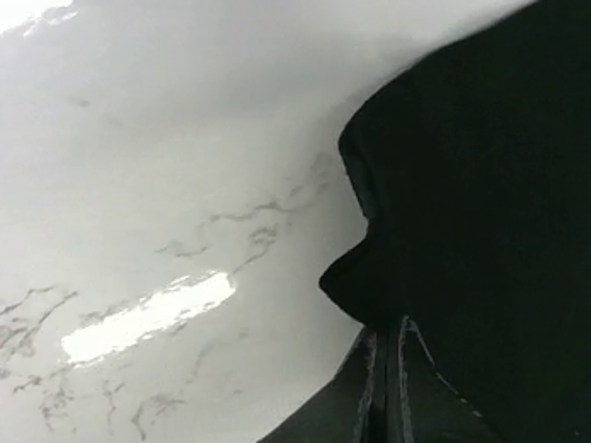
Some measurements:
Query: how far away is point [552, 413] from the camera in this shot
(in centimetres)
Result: The depth is 27.2 centimetres.
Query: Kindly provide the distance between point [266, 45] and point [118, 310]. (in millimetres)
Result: Best guess: 99 millimetres.
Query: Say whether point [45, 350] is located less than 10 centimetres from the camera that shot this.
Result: no
